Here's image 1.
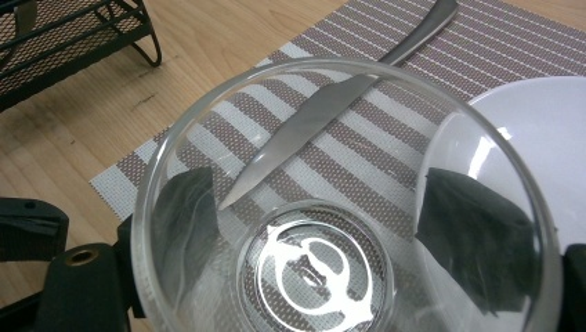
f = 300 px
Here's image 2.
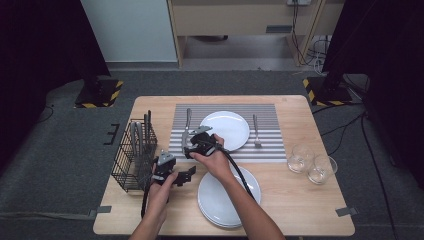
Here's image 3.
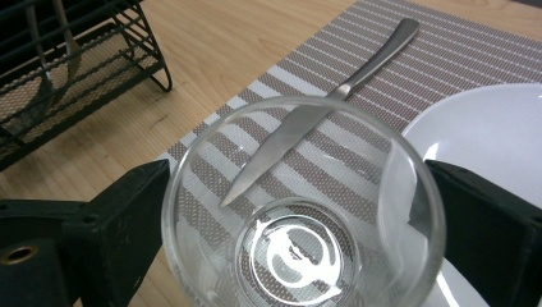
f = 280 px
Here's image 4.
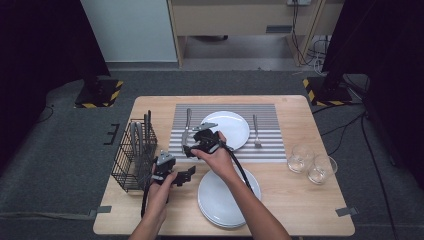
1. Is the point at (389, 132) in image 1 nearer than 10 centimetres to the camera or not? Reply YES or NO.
NO
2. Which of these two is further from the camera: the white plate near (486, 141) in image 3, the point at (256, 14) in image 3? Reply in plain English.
The point at (256, 14) in image 3 is the farther one.
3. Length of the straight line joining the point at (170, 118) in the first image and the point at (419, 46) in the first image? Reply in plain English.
approx 16.6 centimetres
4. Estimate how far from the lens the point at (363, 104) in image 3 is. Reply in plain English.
The depth is 20.0 centimetres.
